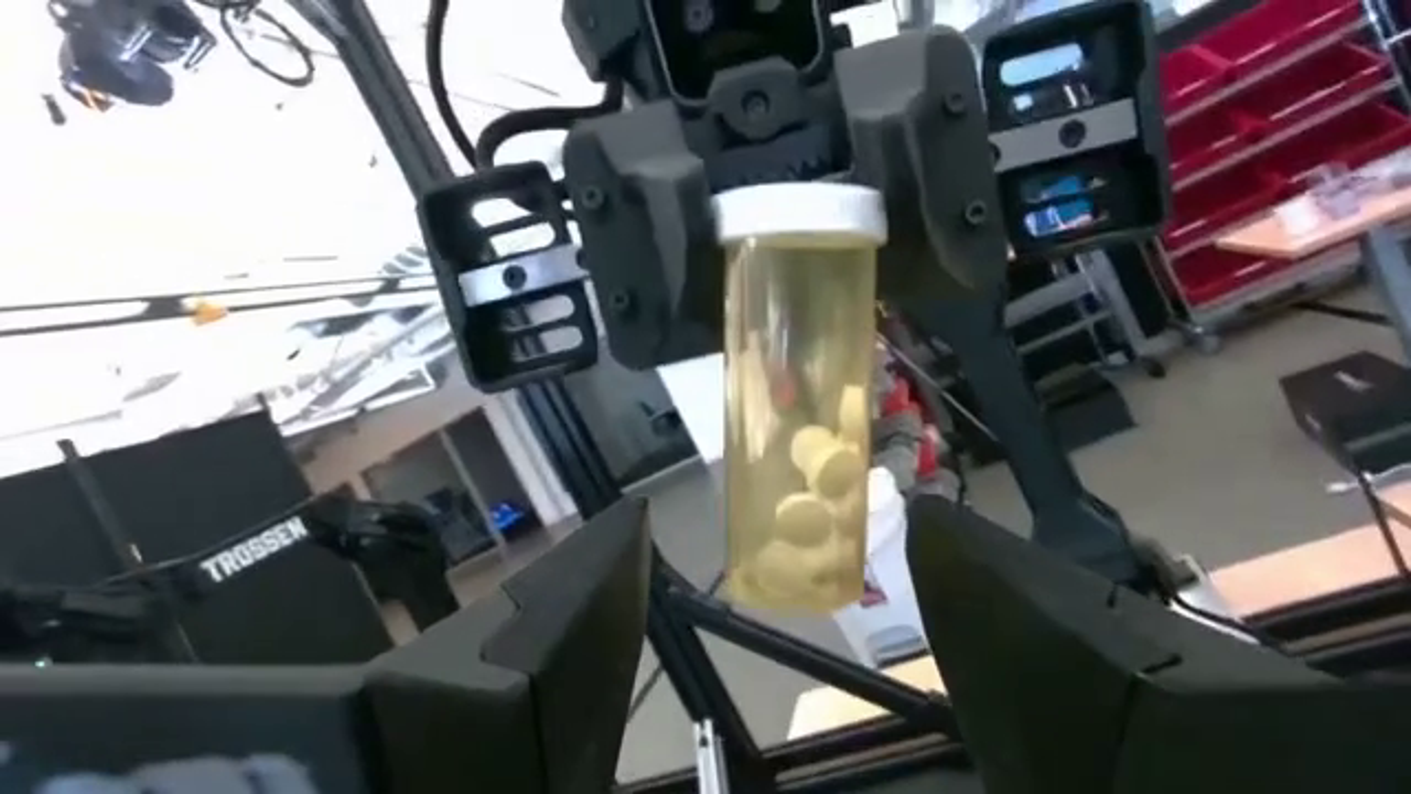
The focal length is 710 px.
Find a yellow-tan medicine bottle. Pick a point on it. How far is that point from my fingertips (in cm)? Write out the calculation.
Where the fingertips would meet: pixel (777, 521), depth ≈ 10.9 cm
Yellow-tan medicine bottle: pixel (799, 420), depth ≈ 10.4 cm
Forward = object depth − fingertip depth = 10.4 − 10.9 = -0.5 cm
Right of the fingertips ≈ 0.3 cm
Down from the fingertips ≈ -1.6 cm
Total distance = √(forward² + right² + down²) = √((-0.5)² + 0.3² + (-1.6)²) = 1.7 cm
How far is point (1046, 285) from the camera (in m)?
3.861
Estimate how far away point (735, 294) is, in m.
0.108
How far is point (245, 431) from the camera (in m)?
2.140
